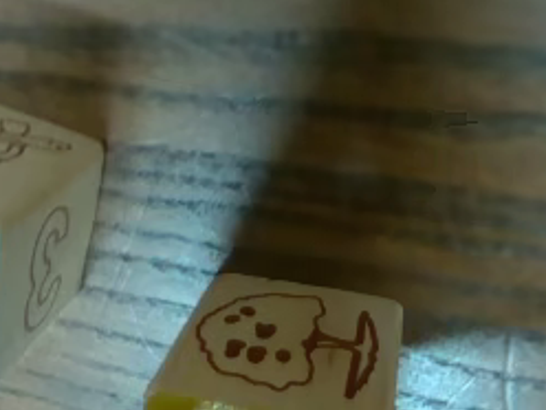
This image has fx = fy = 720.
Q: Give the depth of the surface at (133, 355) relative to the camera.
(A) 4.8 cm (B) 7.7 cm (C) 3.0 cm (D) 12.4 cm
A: D
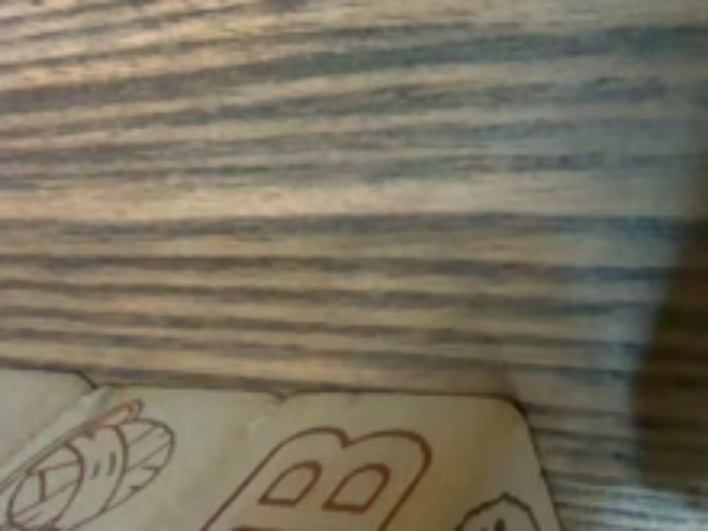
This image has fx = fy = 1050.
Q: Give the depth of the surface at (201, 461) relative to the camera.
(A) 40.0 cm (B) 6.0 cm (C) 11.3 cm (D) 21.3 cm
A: C
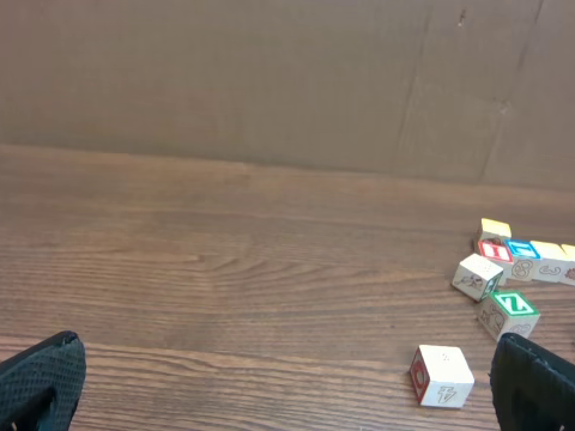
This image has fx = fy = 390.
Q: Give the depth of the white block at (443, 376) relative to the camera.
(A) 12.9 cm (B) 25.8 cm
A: B
